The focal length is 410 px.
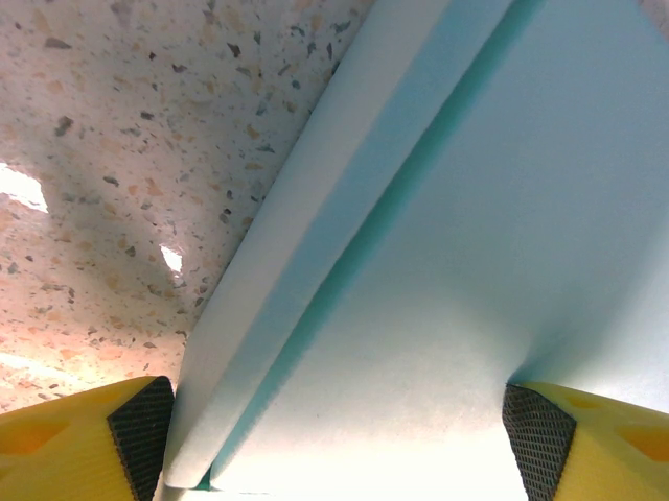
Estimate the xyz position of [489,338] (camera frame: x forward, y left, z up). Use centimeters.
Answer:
(8.3, -3.2, -1.8)

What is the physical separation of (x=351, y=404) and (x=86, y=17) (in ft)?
0.28

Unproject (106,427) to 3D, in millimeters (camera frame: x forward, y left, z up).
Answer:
(68, 39, -30)

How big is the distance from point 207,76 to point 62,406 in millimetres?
68

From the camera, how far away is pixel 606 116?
0.221 ft

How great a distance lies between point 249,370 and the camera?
0.07m

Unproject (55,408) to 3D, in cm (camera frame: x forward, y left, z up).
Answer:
(7.3, 5.1, -2.9)

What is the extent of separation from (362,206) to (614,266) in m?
0.06

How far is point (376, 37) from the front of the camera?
6.9 cm

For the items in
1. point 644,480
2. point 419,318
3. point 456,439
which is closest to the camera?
point 644,480

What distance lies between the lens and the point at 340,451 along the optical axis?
85mm

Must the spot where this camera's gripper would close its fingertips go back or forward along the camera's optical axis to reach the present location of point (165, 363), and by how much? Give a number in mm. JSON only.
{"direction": "forward", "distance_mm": 17}

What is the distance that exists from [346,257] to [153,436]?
59 mm

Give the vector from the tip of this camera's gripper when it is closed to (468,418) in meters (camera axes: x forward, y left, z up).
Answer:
(0.000, -0.030, -0.004)

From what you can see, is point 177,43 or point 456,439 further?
point 456,439

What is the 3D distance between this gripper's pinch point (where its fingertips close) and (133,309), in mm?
55

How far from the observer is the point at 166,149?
0.274ft

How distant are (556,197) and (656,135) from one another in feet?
0.07

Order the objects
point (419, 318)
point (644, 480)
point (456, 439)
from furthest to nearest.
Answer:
1. point (456, 439)
2. point (419, 318)
3. point (644, 480)

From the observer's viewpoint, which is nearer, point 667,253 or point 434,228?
point 434,228

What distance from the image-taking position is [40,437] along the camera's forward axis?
0.07m

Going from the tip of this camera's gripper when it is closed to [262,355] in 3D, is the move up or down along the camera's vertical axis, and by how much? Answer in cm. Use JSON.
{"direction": "up", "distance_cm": 1.7}

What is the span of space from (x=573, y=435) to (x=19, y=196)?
112mm

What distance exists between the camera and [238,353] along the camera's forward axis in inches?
2.59

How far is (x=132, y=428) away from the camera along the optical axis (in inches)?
3.02

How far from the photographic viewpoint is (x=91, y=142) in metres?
0.08

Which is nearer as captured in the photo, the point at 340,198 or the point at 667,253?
the point at 340,198
